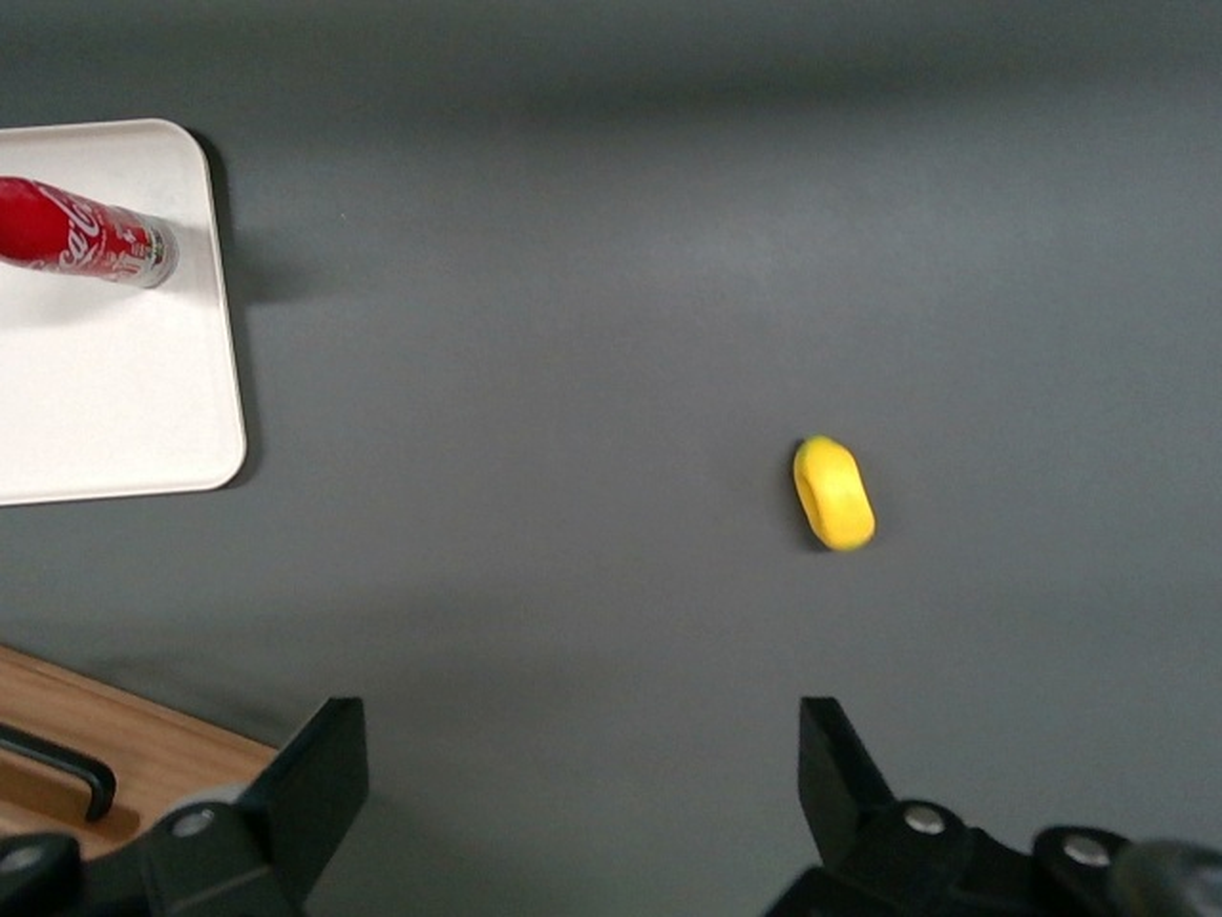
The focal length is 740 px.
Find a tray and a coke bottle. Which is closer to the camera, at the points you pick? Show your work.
Tray: pixel (115, 400), depth ≈ 54.1 cm
Coke bottle: pixel (83, 232), depth ≈ 43.5 cm
Comparison: 43.5 < 54.1
Closer to the camera: coke bottle
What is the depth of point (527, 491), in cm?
55.8
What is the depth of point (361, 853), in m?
0.590
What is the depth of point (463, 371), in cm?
54.5
